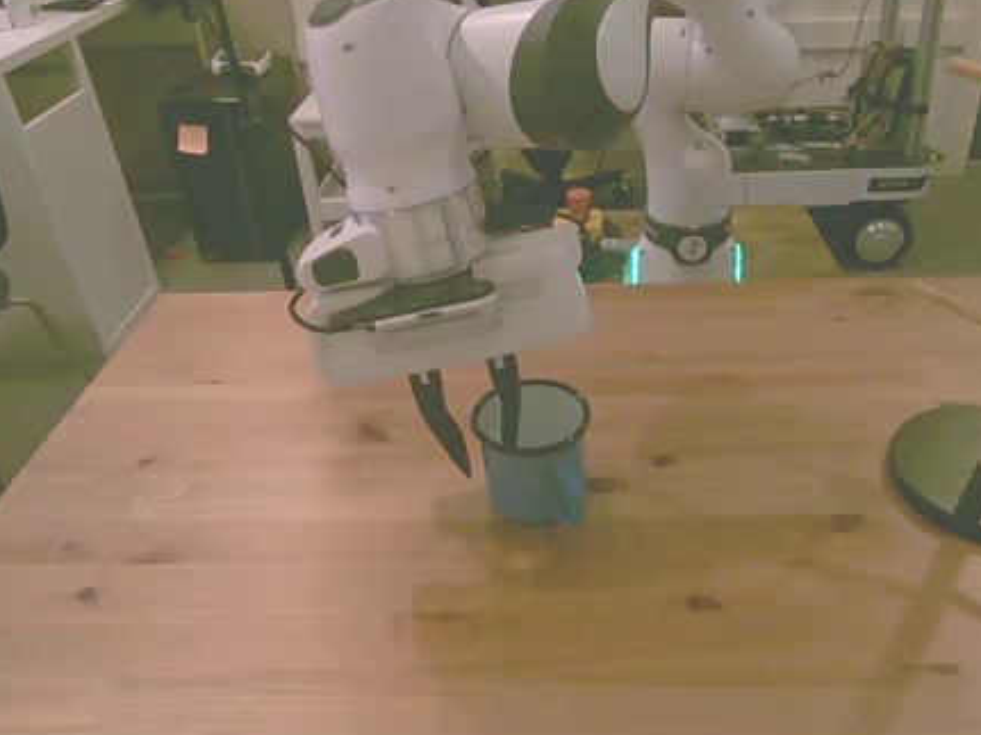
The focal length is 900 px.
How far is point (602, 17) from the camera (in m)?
0.55
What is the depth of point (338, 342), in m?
0.63
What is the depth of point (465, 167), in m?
0.59
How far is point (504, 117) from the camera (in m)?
0.58
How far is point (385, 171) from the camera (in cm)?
56.0
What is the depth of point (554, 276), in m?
0.62
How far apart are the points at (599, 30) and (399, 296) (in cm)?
22.1
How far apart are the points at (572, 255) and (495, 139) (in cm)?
9.5
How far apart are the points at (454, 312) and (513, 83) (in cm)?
16.1
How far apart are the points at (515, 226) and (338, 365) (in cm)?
16.1
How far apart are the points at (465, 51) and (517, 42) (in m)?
0.04
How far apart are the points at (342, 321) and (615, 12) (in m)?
0.28
